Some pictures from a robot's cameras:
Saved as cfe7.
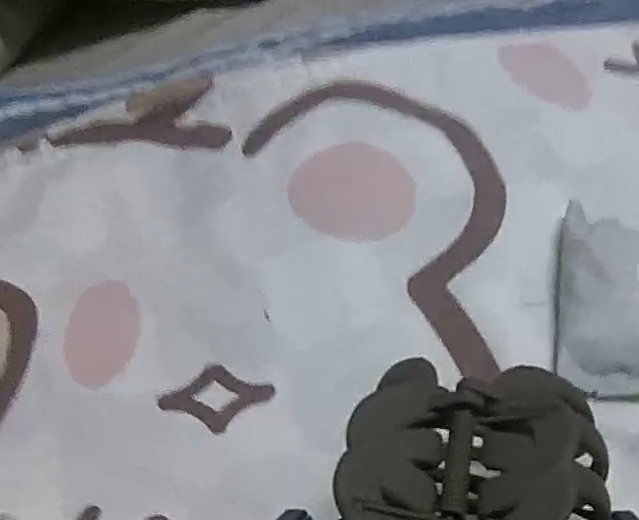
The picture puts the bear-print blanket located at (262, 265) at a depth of 26.2 cm.
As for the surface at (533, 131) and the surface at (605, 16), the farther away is the surface at (605, 16).
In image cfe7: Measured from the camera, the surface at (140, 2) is 50.2 cm away.
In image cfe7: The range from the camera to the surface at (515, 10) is 36.4 cm.
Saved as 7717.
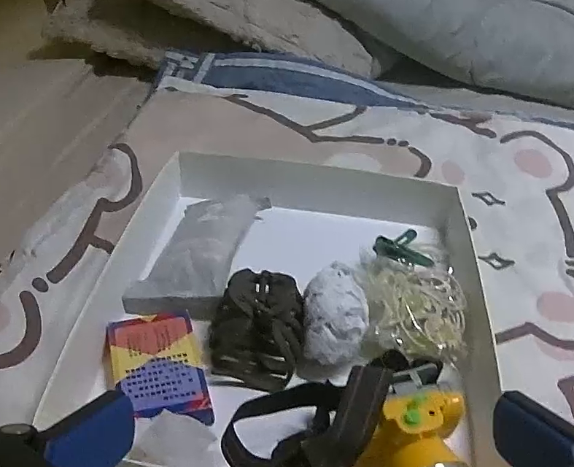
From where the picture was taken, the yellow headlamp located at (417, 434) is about 27.9 cm away.
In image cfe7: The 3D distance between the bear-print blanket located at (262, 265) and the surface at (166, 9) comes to 30.1 cm.
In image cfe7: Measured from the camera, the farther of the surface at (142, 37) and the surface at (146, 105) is the surface at (142, 37).
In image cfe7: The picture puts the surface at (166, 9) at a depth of 48.9 cm.
